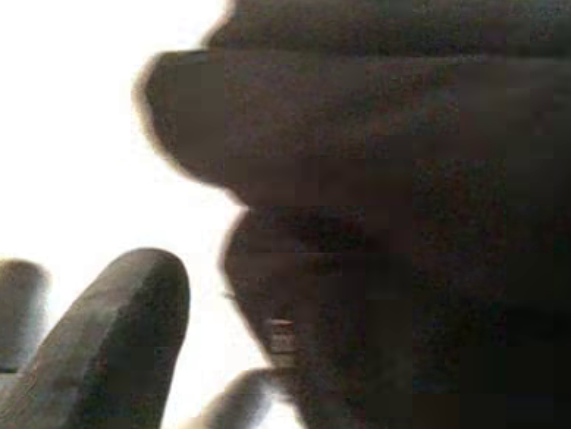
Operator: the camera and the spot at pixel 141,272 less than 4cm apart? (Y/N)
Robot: N.
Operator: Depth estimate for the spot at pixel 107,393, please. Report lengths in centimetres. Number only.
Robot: 6.8
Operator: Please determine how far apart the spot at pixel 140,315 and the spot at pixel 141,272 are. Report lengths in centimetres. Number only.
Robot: 1.1
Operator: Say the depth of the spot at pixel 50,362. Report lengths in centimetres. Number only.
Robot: 7.0
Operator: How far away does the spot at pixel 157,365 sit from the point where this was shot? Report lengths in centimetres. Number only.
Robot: 7.9
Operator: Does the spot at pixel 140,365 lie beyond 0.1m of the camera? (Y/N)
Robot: N.
